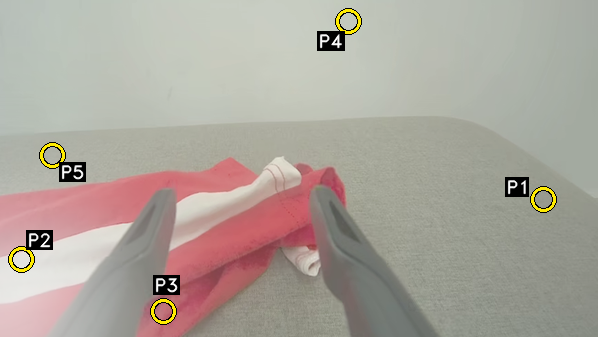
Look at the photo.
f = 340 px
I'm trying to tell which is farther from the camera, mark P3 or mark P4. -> Mark P4.
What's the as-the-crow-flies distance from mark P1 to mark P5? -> About 51.8 centimetres.
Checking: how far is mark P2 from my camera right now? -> About 18.8 centimetres.
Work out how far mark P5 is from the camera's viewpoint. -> About 36.1 centimetres.
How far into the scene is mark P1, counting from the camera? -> About 34.2 centimetres.
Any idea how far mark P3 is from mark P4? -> About 56.8 centimetres.
